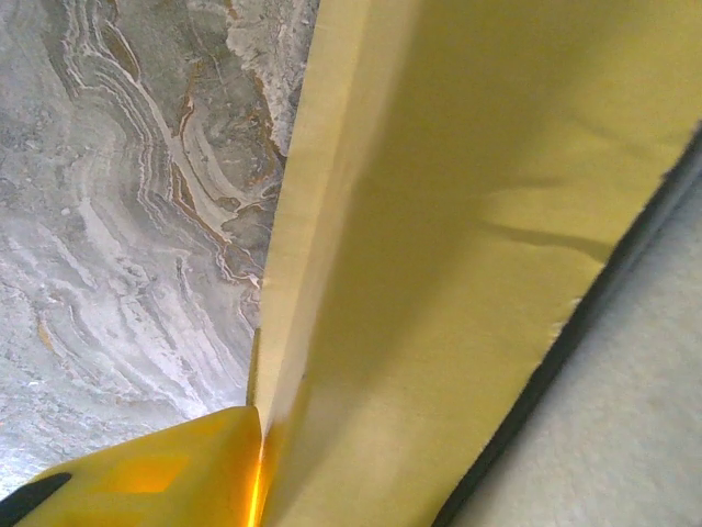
Q: depth of the point at (226, 273) relative to the point at (421, 401), how much more
A: I'd say 13.7 cm.
Q: In terms of distance to the camera, which is greater: the point at (45, 466) or the point at (205, 243)?
A: The point at (45, 466), it's more distant.
Q: checking depth order, the point at (244, 394) or the point at (115, 479) nearer the camera?
A: The point at (115, 479) is closer.
Q: In three-dimensional space, how far apart are the point at (115, 479) and the point at (45, 466)?
A: 20.4 cm
Q: I want to know how far the point at (421, 401) is from the point at (244, 394).
A: I get 22.4 cm.
Q: The point at (59, 352) is how far from the camera?
A: Close to 17.9 cm.
Q: How far is the point at (59, 352) located from the point at (226, 273)?
A: About 7.5 cm, straight-line.
